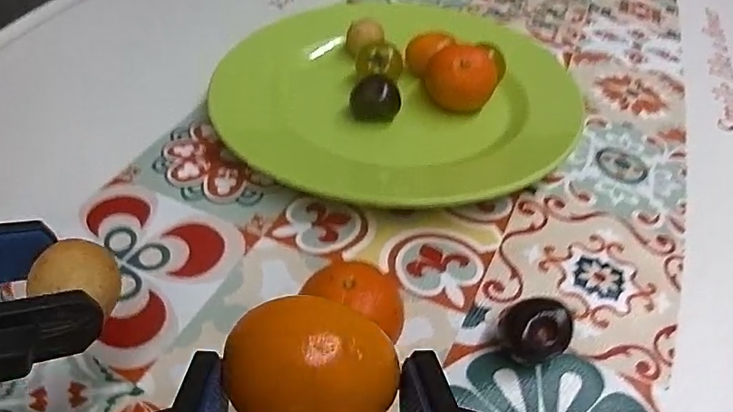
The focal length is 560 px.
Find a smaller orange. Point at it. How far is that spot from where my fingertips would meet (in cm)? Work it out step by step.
Where the fingertips would meet: pixel (319, 369), depth: about 12.9 cm
Smaller orange: pixel (353, 284), depth: about 19.3 cm
Ahead = object depth - fingertip depth = 19.3 - 12.9 = 6.4 cm
Right of the fingertips: about 1.2 cm
Down from the fingertips: about -1.2 cm
Straight-line distance = sqrt(ahead^2 + right^2 + down^2) = sqrt(6.4^2 + 1.2^2 + (-1.2)^2) = 6.6 cm
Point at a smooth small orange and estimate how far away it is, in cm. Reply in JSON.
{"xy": [307, 369], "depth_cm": 10.2}
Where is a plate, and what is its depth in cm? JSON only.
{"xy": [283, 87], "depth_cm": 33.8}
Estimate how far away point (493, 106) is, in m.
0.317
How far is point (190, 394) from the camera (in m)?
0.098
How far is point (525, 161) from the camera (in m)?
0.260
